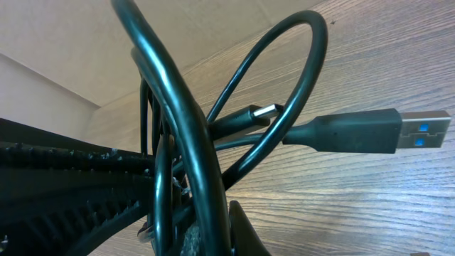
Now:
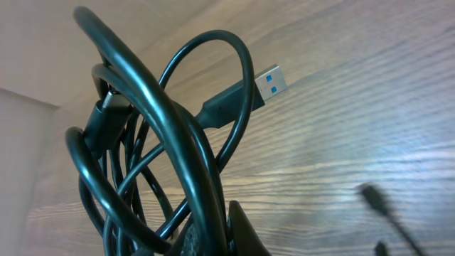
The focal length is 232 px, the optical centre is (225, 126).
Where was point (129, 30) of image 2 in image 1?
[179, 48]
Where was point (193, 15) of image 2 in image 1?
[240, 41]
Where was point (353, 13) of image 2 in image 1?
[393, 57]
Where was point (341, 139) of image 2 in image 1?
[373, 168]
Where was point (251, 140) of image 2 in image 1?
[285, 159]
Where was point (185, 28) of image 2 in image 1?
[231, 52]
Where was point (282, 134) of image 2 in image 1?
[316, 156]
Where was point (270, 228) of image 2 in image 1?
[296, 242]
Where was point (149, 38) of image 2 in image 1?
[196, 56]
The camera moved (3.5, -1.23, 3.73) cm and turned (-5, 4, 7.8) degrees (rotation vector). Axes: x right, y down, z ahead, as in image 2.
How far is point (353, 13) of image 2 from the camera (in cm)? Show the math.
Same point in image 1: (393, 57)
Lens distortion: small
With the camera's turn undone = (393, 57) rotated by (5, -4, -7.8) degrees = (363, 17)
Disparity in x = 363 − 353 = 10 px
Pixels from centre = 363 − 225 = 138 px
Depth = (focal length × move right − pixels from centre × move ahead) ÷ disparity = (232 × 3.5 − 138 × 3.73) ÷ 10 = (812 − 514.74) ÷ 10 = 297.26 ÷ 10 = 29.7 cm
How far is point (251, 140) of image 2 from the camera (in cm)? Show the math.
Same point in image 1: (285, 159)
Lens distortion: small
With the camera's turn undone = (285, 159) rotated by (5, -4, -7.8) degrees = (270, 131)
Disparity in x = 270 − 251 = 19 px
Pixels from centre = 270 − 225 = 45 px
Depth = (focal length × move right − pixels from centre × move ahead) ÷ disparity = (232 × 3.5 − 45 × 3.73) ÷ 19 = (812 − 167.85) ÷ 19 = 644.15 ÷ 19 = 33.9 cm
